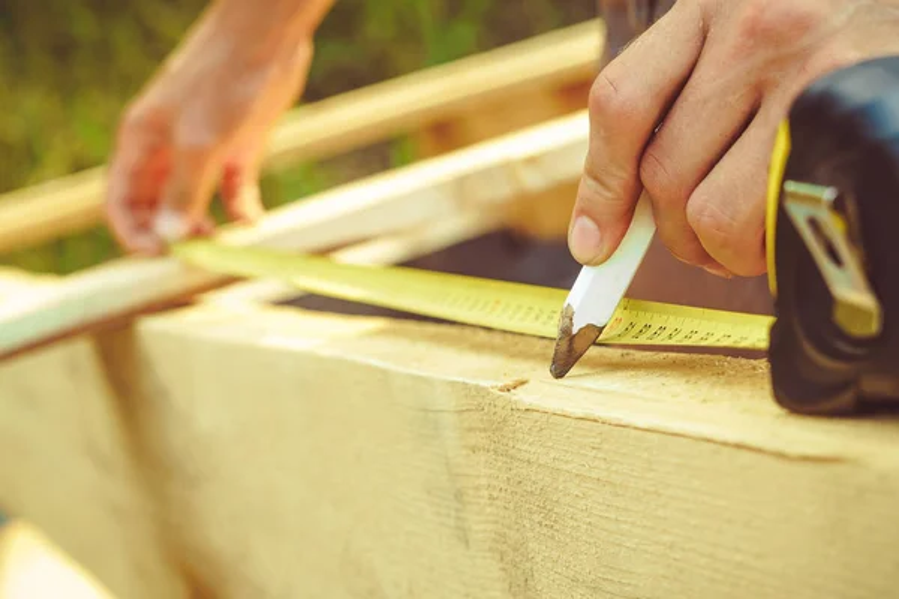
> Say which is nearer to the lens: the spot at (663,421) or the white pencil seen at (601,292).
spot at (663,421)
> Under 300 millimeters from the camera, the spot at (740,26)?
No
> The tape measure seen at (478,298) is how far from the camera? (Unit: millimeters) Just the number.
591
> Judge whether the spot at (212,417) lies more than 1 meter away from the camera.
No
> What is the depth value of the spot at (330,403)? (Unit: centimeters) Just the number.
57.4
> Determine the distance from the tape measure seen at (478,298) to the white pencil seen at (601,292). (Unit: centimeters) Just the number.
10.8
